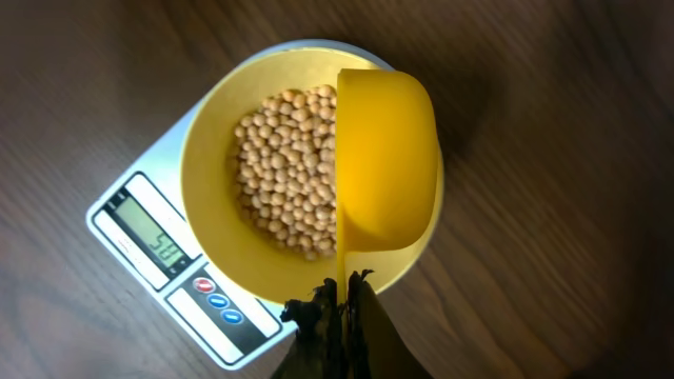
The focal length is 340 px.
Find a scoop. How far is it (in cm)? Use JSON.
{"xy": [387, 153], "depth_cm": 9.4}
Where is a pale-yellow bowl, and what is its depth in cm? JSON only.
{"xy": [272, 273], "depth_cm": 17.8}
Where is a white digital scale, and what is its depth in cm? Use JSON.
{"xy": [137, 224], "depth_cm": 22.6}
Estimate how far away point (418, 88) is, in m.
0.10
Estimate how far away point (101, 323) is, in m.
0.26
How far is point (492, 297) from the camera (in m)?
0.25
